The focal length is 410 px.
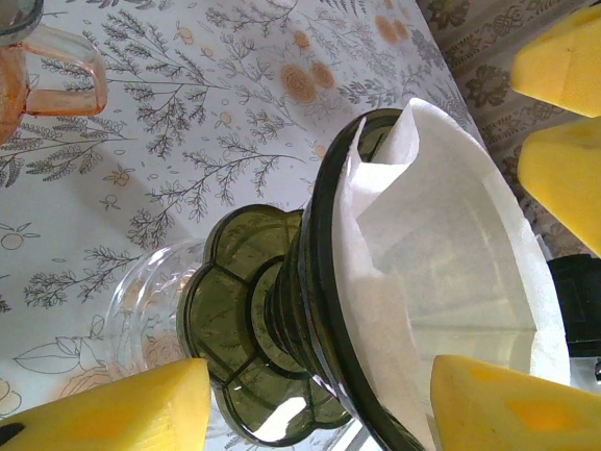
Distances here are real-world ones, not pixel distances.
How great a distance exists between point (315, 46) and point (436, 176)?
1.026 ft

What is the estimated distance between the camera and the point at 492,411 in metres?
0.064

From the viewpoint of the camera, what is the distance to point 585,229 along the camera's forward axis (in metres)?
0.098

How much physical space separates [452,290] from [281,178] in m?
0.196

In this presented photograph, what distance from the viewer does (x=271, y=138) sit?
32.6cm

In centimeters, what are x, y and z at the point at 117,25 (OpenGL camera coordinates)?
(-12.0, 13.1, -26.7)

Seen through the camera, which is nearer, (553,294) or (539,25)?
(553,294)

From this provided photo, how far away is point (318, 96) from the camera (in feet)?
1.252

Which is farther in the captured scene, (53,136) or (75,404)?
(53,136)

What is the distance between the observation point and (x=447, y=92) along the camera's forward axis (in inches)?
22.77

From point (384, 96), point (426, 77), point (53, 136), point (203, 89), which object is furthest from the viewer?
point (426, 77)

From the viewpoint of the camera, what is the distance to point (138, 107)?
10.23 inches

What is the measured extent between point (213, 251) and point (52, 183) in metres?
0.124

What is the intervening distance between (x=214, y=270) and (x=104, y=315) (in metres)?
0.104

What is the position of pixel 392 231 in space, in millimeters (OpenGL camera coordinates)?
(33, -2, -147)

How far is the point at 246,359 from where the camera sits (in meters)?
0.144

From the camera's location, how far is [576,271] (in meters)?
0.335
